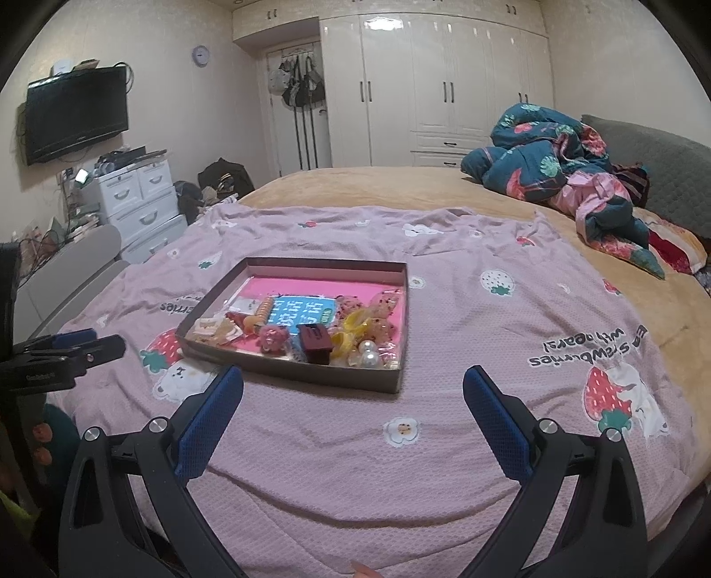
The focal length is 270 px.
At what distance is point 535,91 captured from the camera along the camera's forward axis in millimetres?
1708

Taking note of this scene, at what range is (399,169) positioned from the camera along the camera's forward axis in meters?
1.534

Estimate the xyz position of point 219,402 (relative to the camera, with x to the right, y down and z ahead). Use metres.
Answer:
(-0.049, 0.040, 0.086)

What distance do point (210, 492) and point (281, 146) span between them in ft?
12.039

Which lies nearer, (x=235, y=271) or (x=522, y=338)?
(x=522, y=338)

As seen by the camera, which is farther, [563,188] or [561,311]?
[563,188]

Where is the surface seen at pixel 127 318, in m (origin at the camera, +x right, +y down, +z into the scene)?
(-0.445, 0.052, 0.399)

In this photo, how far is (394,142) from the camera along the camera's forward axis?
238.2 cm

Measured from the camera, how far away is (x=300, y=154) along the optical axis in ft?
10.316

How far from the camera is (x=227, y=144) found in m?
2.322

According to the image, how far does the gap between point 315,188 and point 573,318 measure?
1.117m

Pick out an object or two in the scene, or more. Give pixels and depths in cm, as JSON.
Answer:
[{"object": "crumpled teal floral quilt", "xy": [546, 154], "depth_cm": 81.5}, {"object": "dark red rectangular hair clip", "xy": [316, 343], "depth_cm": 28.9}]

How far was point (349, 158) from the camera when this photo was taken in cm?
254.7

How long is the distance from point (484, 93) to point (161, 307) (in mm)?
2943

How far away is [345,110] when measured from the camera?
7.423ft

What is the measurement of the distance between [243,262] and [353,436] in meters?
0.381

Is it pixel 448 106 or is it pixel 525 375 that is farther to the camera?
pixel 448 106

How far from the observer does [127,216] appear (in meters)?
1.047
